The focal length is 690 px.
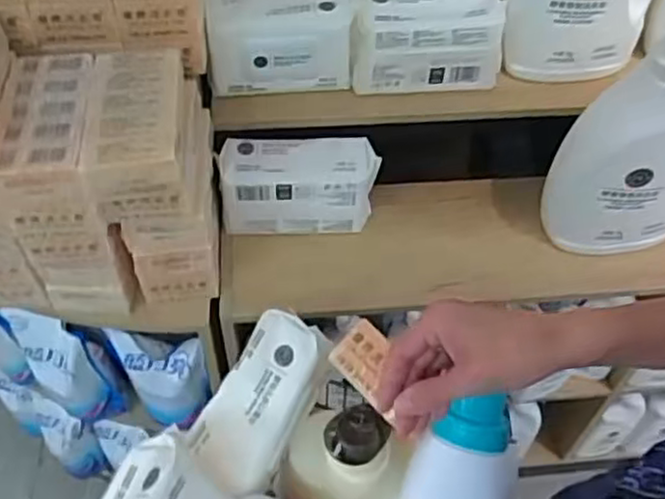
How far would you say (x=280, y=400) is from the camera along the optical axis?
713 mm

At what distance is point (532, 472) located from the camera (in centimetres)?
141.5

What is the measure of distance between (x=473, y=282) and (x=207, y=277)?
33.1cm

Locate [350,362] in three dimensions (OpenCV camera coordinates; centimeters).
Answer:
(1.7, 10.2, 64.8)

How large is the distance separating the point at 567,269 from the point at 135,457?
0.568 meters

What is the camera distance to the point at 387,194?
949mm

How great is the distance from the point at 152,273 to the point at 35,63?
0.258m

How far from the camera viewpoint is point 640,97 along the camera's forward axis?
738 mm

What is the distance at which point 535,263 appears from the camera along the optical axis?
89.7 centimetres

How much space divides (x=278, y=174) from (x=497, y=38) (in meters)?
0.324

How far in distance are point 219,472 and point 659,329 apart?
453 millimetres

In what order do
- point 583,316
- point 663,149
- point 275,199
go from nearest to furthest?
point 583,316 → point 663,149 → point 275,199

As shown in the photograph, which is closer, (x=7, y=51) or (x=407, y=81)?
(x=7, y=51)

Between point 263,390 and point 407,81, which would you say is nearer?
point 263,390

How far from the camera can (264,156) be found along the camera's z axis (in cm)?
84.9

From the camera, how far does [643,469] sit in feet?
1.615

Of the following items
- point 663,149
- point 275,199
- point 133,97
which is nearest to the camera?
point 133,97

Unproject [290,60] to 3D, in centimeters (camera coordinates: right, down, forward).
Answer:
(-5.2, -23.7, 84.0)

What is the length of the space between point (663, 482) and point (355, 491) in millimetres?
325

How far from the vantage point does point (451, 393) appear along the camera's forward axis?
0.459m

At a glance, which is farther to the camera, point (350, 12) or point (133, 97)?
point (350, 12)

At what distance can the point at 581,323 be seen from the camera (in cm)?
43.9

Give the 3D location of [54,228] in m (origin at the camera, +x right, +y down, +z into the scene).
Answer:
(-0.274, -0.023, 0.684)
